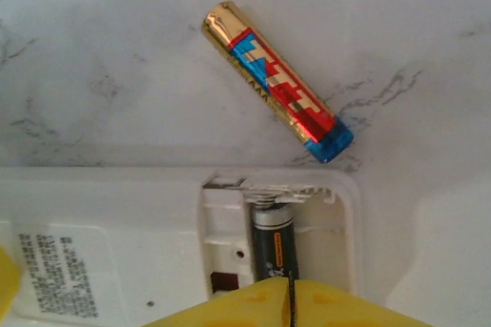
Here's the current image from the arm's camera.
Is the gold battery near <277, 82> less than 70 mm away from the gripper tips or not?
yes
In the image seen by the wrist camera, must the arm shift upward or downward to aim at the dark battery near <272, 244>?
up
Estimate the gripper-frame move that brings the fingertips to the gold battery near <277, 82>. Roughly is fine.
left 3 mm, up 51 mm, forward 10 mm
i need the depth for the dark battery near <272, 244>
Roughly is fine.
87 mm
